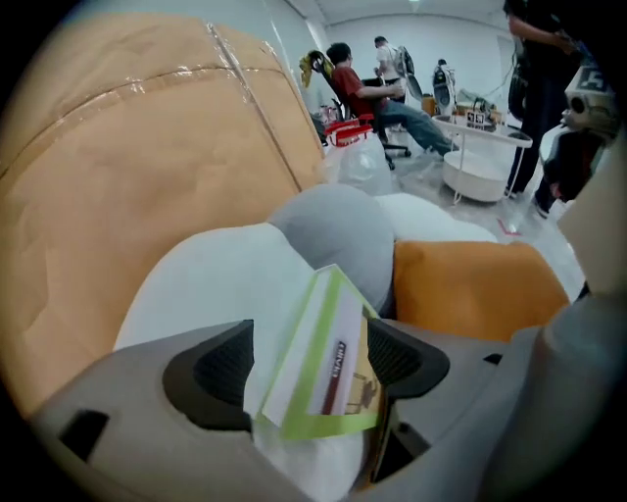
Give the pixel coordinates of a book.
(327, 357)

